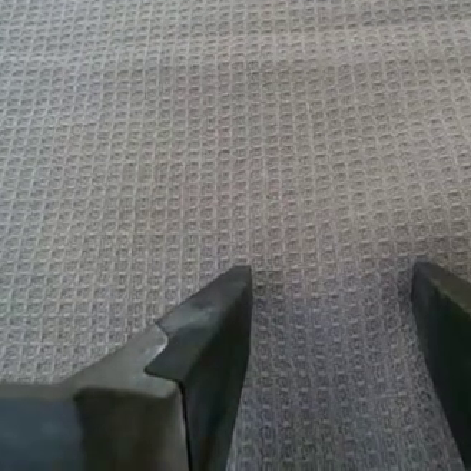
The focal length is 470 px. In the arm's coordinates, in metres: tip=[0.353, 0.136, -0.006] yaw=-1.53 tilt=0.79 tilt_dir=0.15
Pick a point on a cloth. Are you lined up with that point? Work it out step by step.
Cloth: pixel (128, 122)
Where the gripper would land if it went straight down: (334, 297)
Offset right in the image ≈ -0.056 m
Offset up in the image ≈ 0.050 m
Image right, in the arm's axes = (cos(yaw), sin(yaw)) = (cos(-1.53), sin(-1.53)) = (0.041, -0.999)
Image up, in the arm's axes = (-sin(yaw), cos(yaw)) = (0.999, 0.041)
Move = offset right × image right + offset up × image up = -0.056 × (0.041, -0.999) + 0.050 × (0.999, 0.041) = (0.048, 0.058) m
New position = tip + move = (0.353, 0.136) + (0.048, 0.058) = (0.401, 0.194) m
Length of the move = √(0.048² + 0.058²) = 0.075 m
Lined up (within 0.02 m)? 0.075 ≥ 0.02, so no
